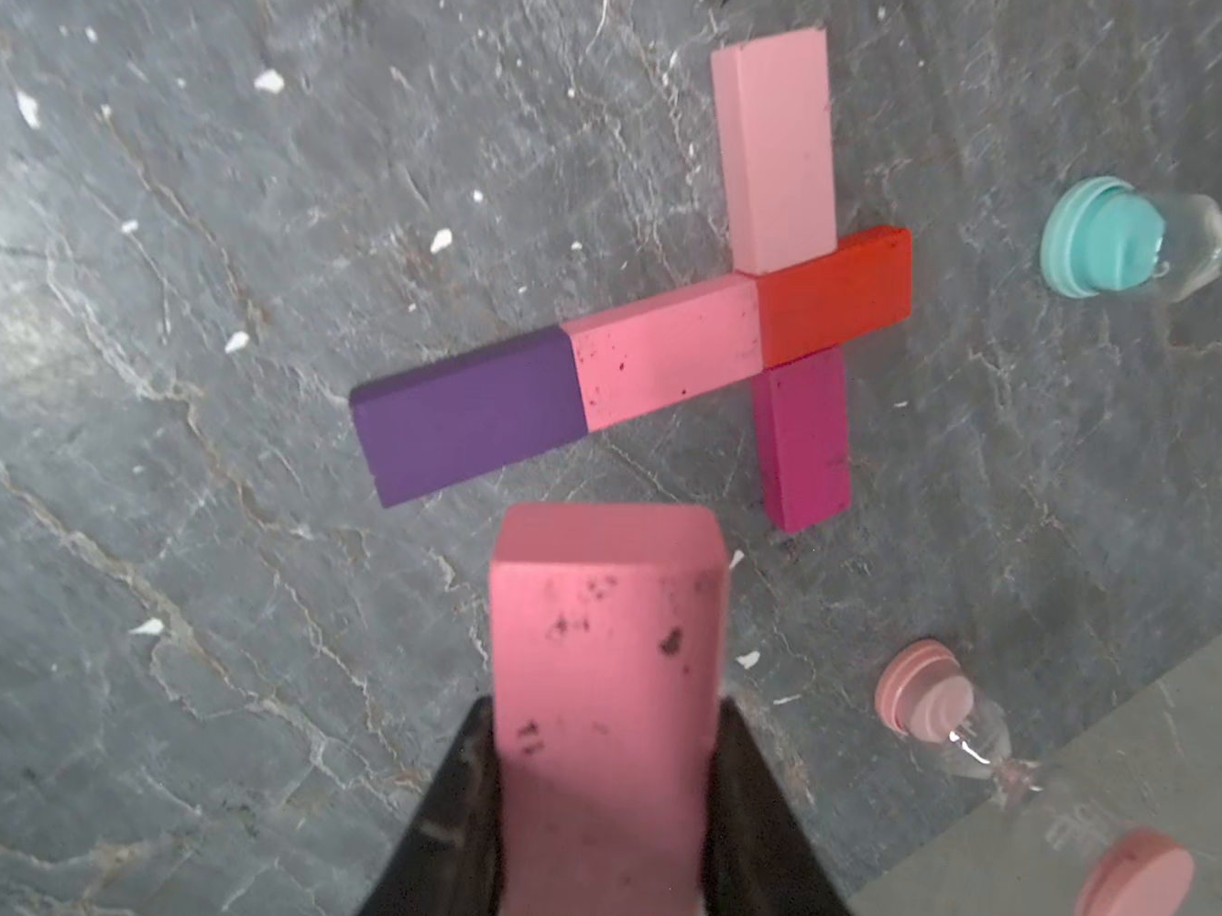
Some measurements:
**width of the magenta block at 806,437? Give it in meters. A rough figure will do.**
about 0.03m

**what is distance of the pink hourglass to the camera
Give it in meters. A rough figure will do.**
about 0.23m

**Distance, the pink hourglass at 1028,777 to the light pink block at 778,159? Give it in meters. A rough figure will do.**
about 0.24m

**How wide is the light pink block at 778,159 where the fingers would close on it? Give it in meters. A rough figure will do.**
about 0.03m

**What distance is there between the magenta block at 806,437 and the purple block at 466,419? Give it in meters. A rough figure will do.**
about 0.11m

